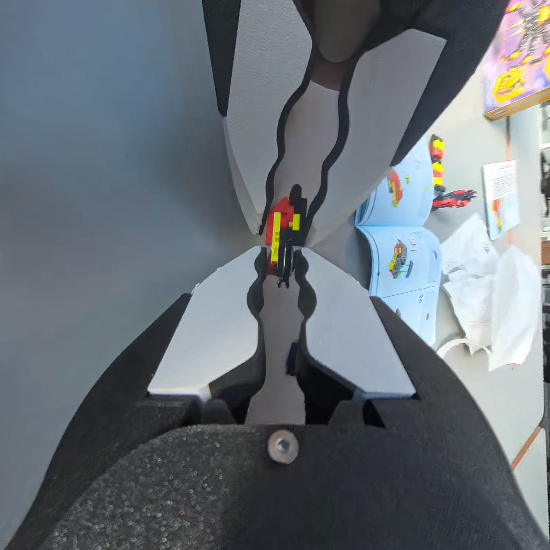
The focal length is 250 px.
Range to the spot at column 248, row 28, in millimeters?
The camera is 84 mm from the spot at column 248, row 28.
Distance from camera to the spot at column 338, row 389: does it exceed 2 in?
yep
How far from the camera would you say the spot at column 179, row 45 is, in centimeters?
I'd estimate 13.9 cm.
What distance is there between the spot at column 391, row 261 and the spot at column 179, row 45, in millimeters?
My estimate is 203 mm.
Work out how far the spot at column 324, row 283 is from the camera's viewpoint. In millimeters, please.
Approximately 99 mm.
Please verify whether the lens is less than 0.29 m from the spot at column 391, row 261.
yep
